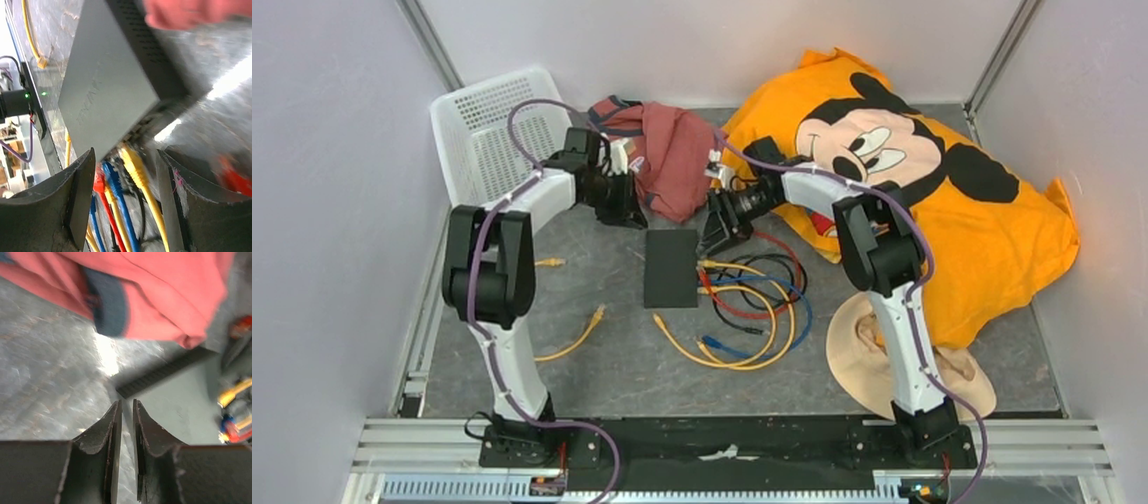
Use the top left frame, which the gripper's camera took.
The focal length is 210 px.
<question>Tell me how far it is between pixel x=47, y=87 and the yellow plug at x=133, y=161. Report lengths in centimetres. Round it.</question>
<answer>29 cm.</answer>
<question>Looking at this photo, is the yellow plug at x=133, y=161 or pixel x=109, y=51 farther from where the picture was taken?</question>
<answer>The yellow plug at x=133, y=161.</answer>
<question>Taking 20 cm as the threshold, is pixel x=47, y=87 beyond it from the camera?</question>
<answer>Yes.</answer>
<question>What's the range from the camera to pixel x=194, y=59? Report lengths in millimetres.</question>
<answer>112 mm.</answer>
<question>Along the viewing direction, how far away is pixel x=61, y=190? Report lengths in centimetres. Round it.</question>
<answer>8 cm.</answer>
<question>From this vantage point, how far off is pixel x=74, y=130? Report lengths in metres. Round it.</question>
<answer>0.23 m.</answer>
